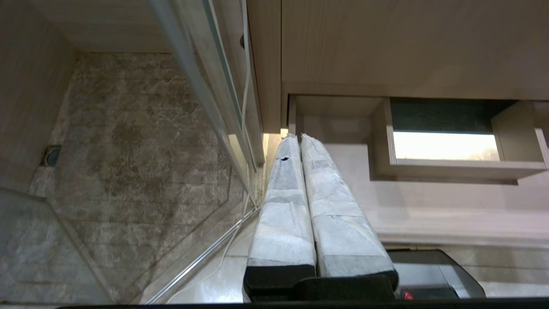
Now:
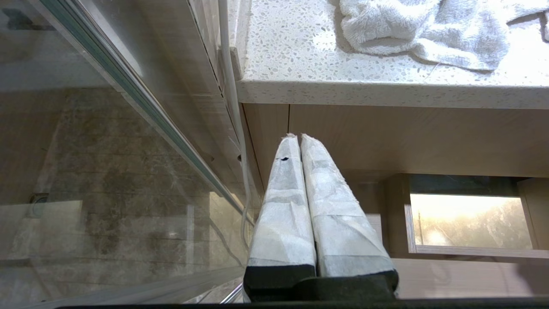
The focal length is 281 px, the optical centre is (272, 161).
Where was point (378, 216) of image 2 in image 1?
[365, 146]
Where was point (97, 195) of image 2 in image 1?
[106, 145]
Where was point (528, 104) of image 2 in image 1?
out of view
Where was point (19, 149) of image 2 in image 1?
[35, 101]
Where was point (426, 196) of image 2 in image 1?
[409, 133]
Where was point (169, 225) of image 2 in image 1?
[173, 170]
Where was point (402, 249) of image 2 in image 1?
[384, 165]
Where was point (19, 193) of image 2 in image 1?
[35, 143]
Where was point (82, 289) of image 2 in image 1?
[94, 226]
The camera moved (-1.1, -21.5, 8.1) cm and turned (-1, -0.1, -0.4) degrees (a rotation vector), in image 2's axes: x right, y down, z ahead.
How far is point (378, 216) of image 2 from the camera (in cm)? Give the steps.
In image 1: (365, 146)
Lens distortion: small
Corrected for the turn = (365, 146) rotated by (1, 0.1, 0.4) degrees = (366, 142)
Shift in y = 142 - 216 = -74 px
Pixels from centre = 142 - 161 = -19 px
Depth = (focal length · move down - pixels from centre · move ahead) / shift = (281 · (-21.5) - (-19) · 8.1) / (-74) = (-6041.5 - (-153.9)) / (-74) = -5887.6 / (-74) = 79.6 cm
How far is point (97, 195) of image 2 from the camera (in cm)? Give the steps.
In image 1: (106, 145)
Lens distortion: small
Corrected for the turn = (106, 145) rotated by (1, 0.1, 0.4) degrees = (107, 139)
Shift in y = 139 - 195 = -56 px
Pixels from centre = 139 - 161 = -22 px
Depth = (focal length · move down - pixels from centre · move ahead) / shift = (281 · (-21.5) - (-22) · 8.1) / (-56) = (-6041.5 - (-178.2)) / (-56) = -5863.3 / (-56) = 104.7 cm
